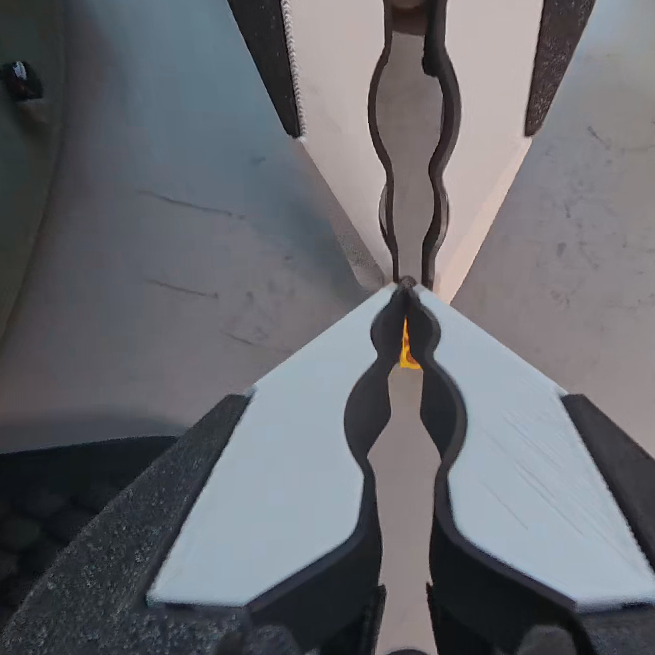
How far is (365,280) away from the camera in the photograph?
16.8 centimetres

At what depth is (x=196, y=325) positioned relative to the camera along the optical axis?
253 mm

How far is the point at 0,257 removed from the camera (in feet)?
0.781

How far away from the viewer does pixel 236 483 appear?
81 mm

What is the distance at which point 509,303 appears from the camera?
23.9 centimetres

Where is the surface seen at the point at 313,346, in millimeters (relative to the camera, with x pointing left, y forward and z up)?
(2, 110, -4)

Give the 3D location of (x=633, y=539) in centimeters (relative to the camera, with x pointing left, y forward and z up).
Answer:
(-4.0, 6.4, -2.8)

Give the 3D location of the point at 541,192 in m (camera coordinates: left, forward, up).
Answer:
(-0.101, 0.239, 0.062)

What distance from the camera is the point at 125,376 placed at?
0.255 metres

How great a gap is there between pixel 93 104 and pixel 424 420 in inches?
8.72

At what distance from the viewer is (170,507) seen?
78mm

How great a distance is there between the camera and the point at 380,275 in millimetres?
161

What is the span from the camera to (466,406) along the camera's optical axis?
9.1 centimetres
